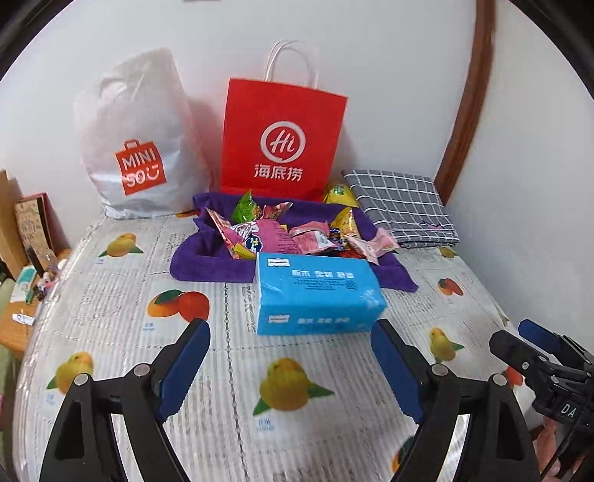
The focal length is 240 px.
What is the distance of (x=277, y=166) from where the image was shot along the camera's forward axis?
0.451 meters

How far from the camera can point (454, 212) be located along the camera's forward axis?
680 millimetres

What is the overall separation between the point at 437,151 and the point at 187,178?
737 mm

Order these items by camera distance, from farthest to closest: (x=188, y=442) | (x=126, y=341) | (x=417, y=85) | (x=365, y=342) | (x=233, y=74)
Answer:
(x=417, y=85) → (x=233, y=74) → (x=365, y=342) → (x=126, y=341) → (x=188, y=442)

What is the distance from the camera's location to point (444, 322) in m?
0.327

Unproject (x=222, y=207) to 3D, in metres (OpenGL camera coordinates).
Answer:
(-0.146, 0.067, -0.451)

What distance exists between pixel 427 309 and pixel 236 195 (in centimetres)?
41.7

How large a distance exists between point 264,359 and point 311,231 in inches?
7.91

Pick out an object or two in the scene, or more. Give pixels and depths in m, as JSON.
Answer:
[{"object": "tabletop", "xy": [113, 299], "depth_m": 0.240}, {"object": "white plastic shopping bag", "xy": [141, 146], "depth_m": 0.315}, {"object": "red paper bag", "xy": [282, 141], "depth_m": 0.422}, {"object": "purple towel", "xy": [202, 261], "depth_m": 0.294}, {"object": "blue tissue pack", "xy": [317, 294], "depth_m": 0.253}, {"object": "folded grey checked cloth", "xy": [402, 203], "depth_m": 0.585}]

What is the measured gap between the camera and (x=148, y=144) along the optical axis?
319 millimetres

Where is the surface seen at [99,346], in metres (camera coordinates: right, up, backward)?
(-0.230, -0.118, -0.182)

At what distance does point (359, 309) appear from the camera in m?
0.261

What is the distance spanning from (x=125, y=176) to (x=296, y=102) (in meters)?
0.340

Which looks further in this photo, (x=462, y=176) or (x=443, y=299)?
(x=462, y=176)

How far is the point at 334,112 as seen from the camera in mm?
407

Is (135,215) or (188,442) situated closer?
(188,442)

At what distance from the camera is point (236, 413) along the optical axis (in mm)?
173

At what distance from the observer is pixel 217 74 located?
396 millimetres
